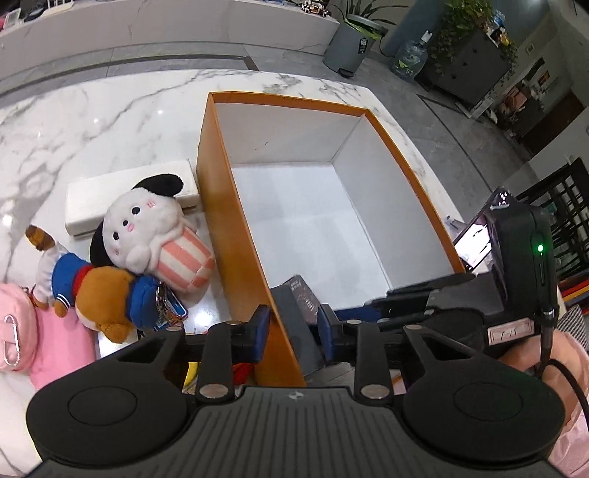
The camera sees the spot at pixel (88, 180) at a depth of 236 millimeters.
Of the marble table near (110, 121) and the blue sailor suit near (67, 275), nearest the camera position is the blue sailor suit.
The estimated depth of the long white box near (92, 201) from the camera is 228 millimeters.
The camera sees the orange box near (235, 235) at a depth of 202 millimeters.
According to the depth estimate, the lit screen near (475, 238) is 375 millimeters from the camera.
